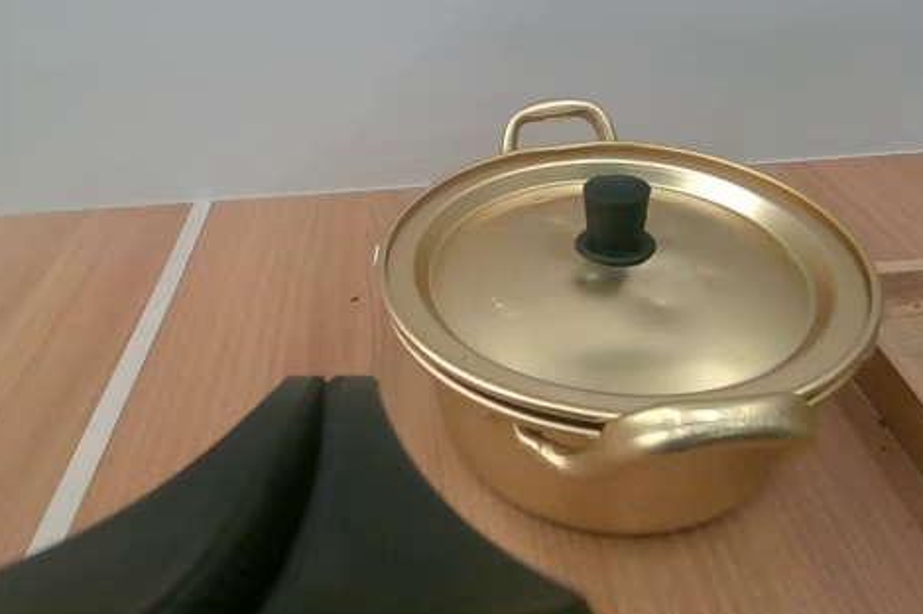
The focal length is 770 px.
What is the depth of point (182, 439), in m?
0.31
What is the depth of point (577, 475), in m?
0.22
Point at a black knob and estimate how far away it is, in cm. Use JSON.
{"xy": [615, 221], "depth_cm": 26.0}
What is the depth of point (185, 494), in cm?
7.9
